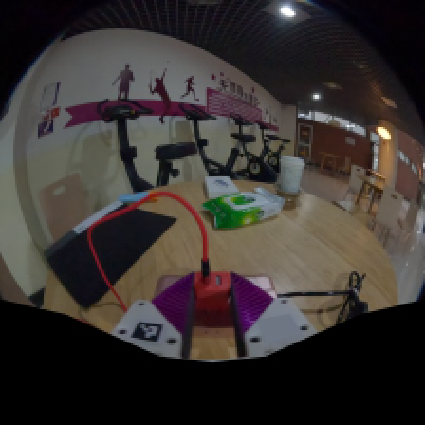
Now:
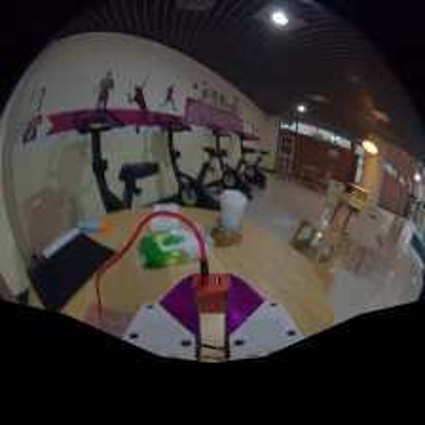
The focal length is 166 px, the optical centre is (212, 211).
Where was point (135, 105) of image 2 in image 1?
[157, 95]
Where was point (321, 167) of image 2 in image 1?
[340, 155]
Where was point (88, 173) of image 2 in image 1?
[113, 164]
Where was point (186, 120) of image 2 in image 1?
[208, 110]
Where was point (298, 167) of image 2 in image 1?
[318, 155]
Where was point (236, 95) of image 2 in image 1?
[252, 86]
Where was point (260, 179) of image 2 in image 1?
hidden
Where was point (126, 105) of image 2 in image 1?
[147, 95]
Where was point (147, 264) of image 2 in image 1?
[219, 226]
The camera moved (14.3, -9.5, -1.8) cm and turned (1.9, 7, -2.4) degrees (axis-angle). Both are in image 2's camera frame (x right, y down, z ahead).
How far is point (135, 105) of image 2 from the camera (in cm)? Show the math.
In image 1: (157, 95)
Lens distortion: too large to triangulate
Depth by eye ≈ 160.1 cm
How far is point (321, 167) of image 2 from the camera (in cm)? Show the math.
In image 1: (340, 155)
Lens distortion: too large to triangulate
Depth by eye ≈ 607.5 cm
